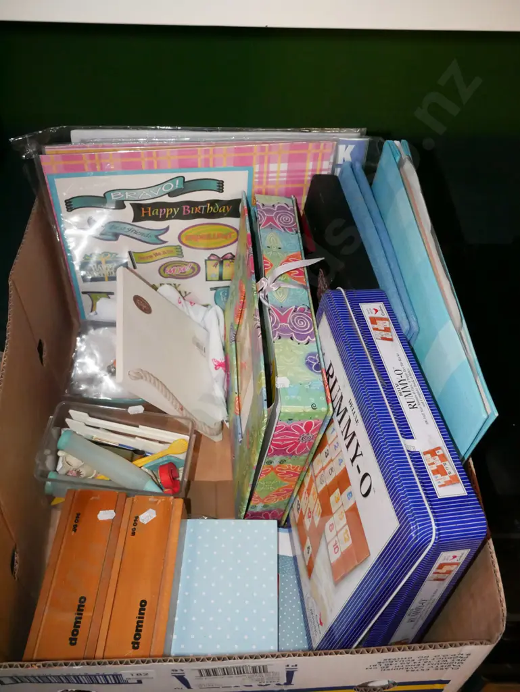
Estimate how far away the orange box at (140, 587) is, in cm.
69.3
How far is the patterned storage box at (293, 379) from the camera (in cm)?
75.2
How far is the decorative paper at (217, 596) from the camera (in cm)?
73.0
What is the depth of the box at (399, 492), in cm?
65.8
